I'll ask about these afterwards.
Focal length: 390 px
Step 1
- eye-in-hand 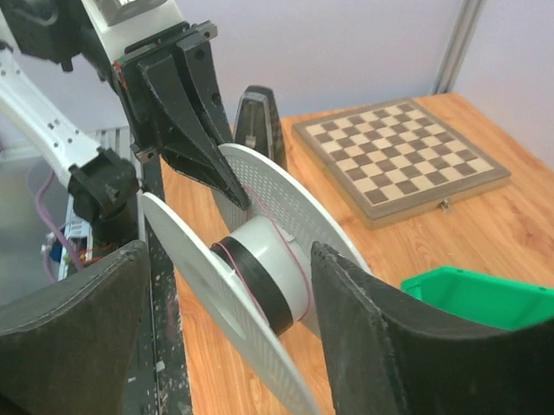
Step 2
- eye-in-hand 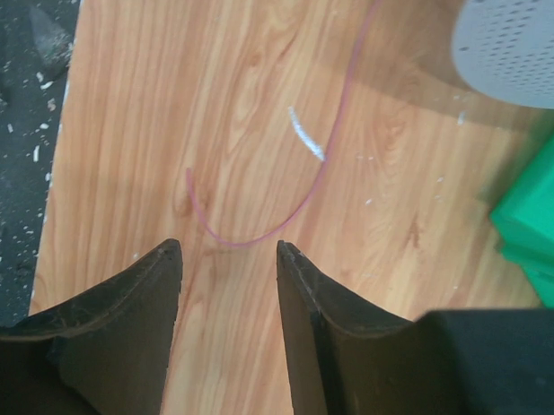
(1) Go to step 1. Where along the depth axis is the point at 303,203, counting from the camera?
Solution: 221 mm
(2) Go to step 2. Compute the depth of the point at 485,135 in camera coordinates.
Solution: 252 mm
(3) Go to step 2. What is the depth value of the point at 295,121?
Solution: 190 mm
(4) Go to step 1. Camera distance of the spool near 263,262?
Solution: 253 mm
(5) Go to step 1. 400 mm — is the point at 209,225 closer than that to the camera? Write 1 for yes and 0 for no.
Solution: 0
